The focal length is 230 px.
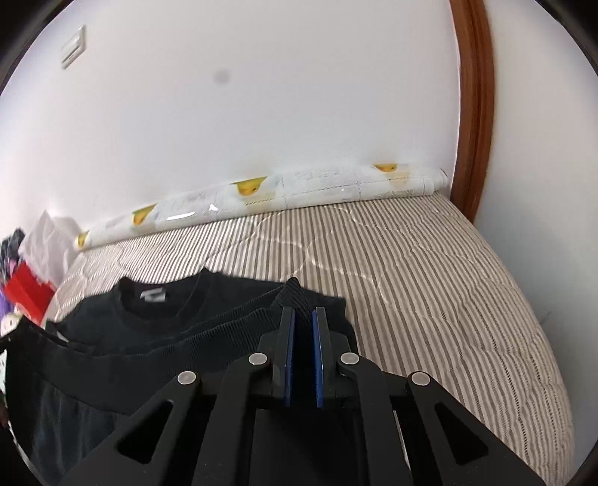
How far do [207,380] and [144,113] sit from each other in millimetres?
454

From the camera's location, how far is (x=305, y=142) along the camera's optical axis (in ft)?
1.206

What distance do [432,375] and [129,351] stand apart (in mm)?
319

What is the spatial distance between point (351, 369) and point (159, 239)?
425 millimetres

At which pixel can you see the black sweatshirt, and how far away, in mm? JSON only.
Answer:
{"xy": [160, 329], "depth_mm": 216}

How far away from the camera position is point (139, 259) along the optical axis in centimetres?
33.3

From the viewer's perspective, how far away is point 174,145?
34.1 centimetres

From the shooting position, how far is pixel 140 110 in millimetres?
278

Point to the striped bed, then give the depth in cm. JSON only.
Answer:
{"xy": [429, 269], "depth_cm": 24.9}

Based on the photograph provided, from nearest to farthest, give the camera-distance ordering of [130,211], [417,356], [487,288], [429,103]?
[417,356] → [487,288] → [429,103] → [130,211]

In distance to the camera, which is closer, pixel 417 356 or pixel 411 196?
pixel 417 356

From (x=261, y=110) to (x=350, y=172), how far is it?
0.185m

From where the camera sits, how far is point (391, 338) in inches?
7.67

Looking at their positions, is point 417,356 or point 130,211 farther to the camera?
point 130,211

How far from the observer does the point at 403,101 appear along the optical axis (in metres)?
0.316

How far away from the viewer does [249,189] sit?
0.372m

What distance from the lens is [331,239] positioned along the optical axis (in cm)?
30.9

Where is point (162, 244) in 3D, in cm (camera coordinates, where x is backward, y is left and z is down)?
(-36.0, 25.5, -1.9)

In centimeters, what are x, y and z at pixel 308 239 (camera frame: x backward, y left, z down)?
(-31.5, -0.6, -2.1)
